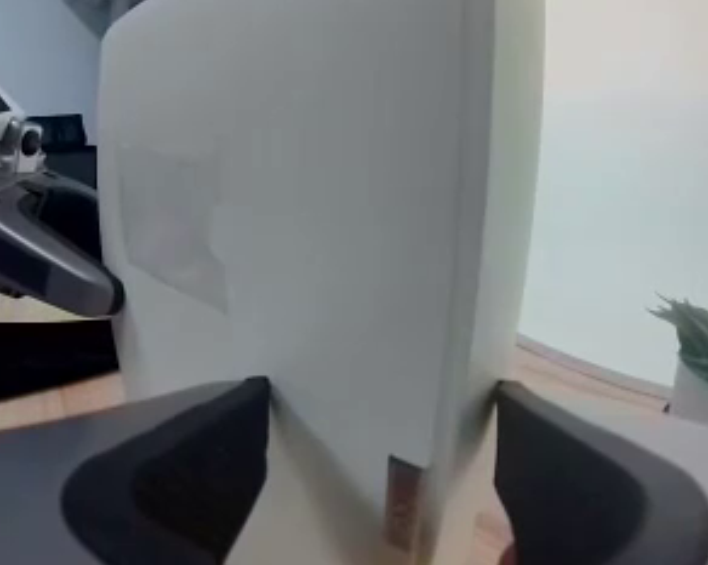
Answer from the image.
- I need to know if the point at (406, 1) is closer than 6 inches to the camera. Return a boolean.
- true
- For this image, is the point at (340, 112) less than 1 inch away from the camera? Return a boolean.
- false
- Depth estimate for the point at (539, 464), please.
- roughly 2.9 inches
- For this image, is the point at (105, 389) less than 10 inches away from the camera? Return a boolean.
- false
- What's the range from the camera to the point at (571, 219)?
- roughly 29.4 inches
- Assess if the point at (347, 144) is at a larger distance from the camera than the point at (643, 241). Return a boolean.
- false
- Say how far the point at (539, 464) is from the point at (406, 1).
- roughly 4.1 inches
